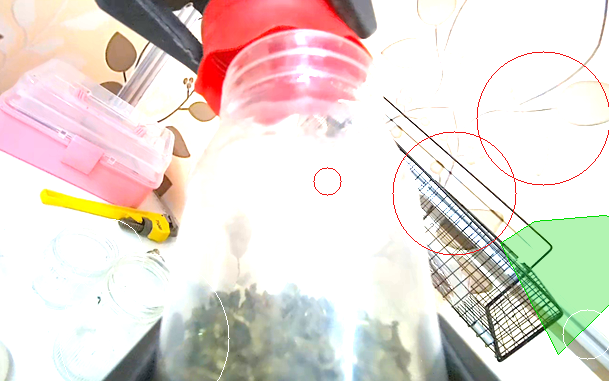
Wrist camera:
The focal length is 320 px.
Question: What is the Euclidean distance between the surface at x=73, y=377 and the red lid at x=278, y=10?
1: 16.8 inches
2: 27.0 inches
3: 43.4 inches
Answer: 1

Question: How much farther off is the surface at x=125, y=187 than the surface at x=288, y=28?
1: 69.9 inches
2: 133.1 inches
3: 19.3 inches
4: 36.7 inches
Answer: 3

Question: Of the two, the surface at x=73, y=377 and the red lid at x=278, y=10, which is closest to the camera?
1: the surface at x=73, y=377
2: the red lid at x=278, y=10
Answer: 2

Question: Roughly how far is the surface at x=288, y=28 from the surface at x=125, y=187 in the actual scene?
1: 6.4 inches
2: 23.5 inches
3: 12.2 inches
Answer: 2

